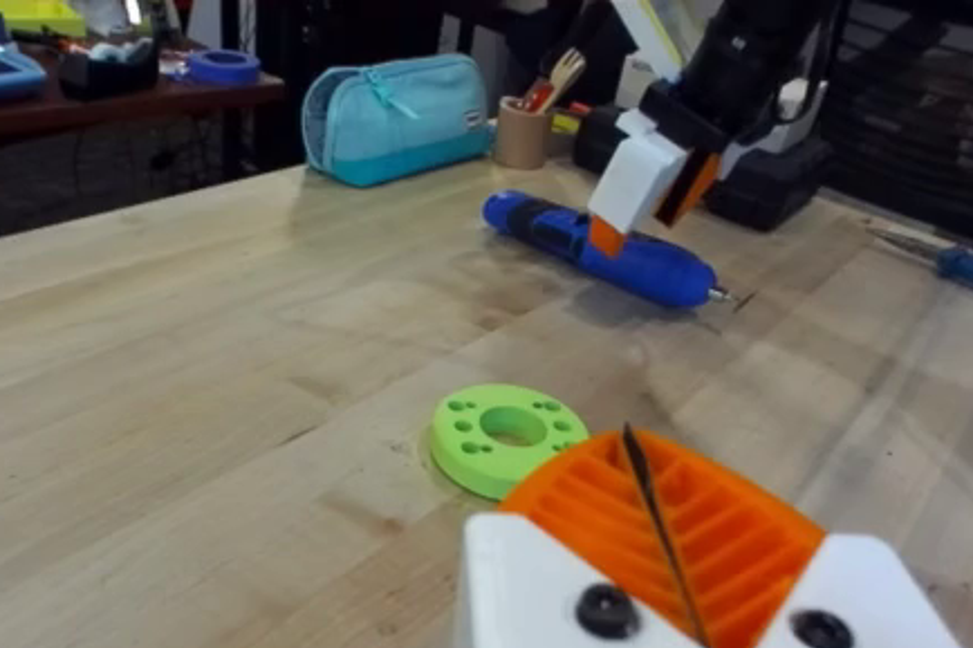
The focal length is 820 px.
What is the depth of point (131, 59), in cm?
113.5
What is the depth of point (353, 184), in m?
0.725
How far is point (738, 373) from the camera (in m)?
0.551
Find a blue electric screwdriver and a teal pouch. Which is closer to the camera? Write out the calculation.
Blue electric screwdriver: at (655, 272), depth ≈ 60.7 cm
Teal pouch: at (388, 113), depth ≈ 73.1 cm
Depths: 60.7 < 73.1
Answer: blue electric screwdriver
